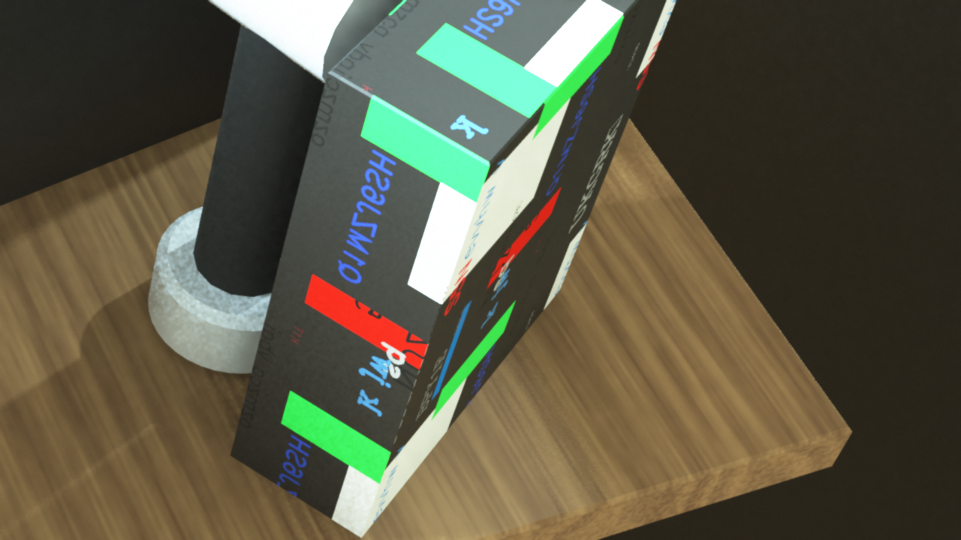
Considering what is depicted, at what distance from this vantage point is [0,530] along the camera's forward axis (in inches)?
31.35

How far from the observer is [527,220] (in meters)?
0.791

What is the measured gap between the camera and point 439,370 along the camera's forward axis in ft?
2.601

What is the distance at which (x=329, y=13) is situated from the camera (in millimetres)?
731

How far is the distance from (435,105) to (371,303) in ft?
0.288

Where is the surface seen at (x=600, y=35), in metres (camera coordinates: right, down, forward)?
(0.041, -0.081, 0.738)

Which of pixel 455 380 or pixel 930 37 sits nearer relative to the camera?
pixel 455 380

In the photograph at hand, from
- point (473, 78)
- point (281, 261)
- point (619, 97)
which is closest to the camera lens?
point (473, 78)

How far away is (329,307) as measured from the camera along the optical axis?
76.2 centimetres

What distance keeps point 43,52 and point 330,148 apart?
18.8 cm

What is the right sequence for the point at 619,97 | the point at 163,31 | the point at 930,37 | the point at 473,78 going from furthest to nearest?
the point at 930,37, the point at 163,31, the point at 619,97, the point at 473,78

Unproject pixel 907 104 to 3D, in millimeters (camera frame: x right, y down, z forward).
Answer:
(270, -105, 1360)

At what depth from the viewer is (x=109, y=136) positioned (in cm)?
91.9

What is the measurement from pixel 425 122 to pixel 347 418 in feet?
0.491

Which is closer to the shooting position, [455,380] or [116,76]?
[455,380]

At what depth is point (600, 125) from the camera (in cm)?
82.1

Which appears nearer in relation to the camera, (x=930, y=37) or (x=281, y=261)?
(x=281, y=261)

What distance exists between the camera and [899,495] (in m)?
1.448

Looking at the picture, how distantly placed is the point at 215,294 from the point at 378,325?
0.120m

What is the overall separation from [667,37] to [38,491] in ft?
2.822

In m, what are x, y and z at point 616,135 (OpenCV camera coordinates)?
(0.055, -0.054, 0.865)

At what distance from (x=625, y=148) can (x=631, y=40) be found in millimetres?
237

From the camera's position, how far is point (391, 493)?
839 mm
